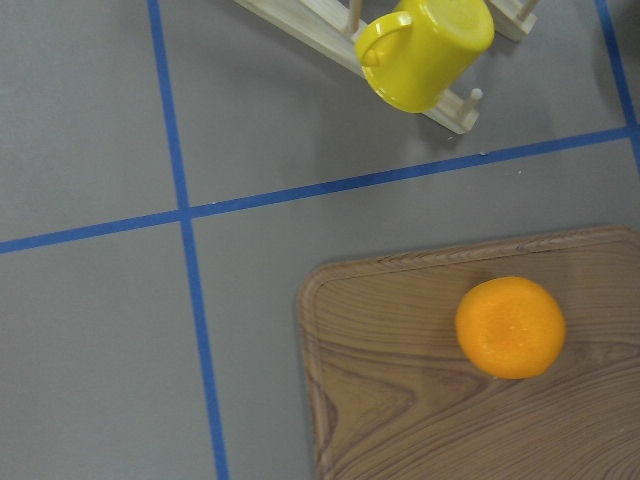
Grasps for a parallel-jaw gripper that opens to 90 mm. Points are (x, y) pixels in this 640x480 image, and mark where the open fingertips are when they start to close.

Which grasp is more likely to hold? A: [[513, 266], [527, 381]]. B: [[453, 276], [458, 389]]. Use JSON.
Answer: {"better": "A", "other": "slips"}

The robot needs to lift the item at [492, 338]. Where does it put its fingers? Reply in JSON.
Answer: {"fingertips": [[490, 382], [513, 268]]}

